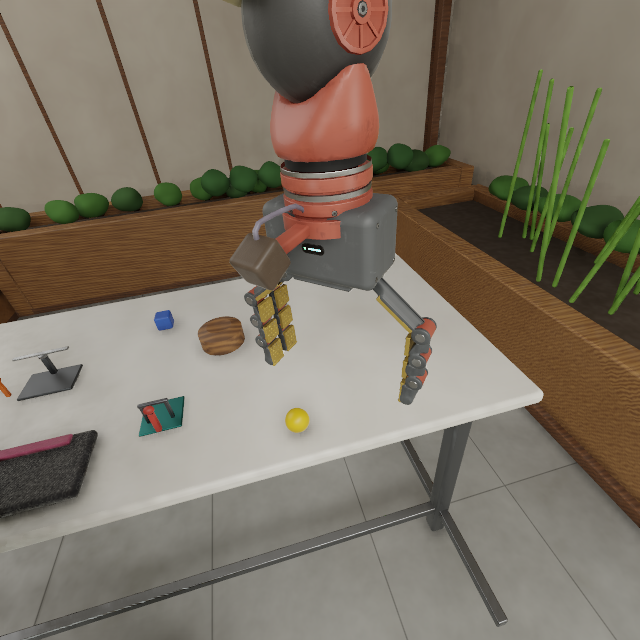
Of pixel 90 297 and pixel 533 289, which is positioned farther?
pixel 90 297

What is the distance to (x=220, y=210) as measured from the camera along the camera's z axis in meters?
2.584

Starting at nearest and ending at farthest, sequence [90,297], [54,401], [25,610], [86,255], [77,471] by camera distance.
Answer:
[77,471]
[54,401]
[25,610]
[86,255]
[90,297]

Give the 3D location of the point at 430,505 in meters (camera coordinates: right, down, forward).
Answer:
(0.364, 0.611, 1.148)

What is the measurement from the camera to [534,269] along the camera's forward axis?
1839mm

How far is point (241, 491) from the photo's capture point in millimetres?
1394

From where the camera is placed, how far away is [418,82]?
3.257m

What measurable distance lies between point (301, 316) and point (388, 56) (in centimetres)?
315.2

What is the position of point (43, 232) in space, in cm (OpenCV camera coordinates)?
(-188.8, -59.8, 237.9)

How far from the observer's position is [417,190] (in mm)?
2883

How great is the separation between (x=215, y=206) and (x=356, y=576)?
7.772 feet

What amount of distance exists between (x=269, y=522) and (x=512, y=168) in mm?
2962

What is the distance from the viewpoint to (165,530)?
50.98 inches

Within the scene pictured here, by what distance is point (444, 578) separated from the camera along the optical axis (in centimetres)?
110.8

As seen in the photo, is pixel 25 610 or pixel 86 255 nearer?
pixel 25 610

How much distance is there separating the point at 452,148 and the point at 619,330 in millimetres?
2658

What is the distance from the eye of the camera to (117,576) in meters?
1.185

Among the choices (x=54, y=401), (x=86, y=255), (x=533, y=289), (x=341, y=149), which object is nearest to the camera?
(x=341, y=149)

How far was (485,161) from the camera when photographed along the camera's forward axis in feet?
9.890

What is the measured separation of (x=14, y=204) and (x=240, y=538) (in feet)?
11.237

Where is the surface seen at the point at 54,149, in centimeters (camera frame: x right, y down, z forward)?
(-218.1, -140.1, 286.2)

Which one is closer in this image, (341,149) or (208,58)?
(341,149)

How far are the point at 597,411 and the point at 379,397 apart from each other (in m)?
1.023
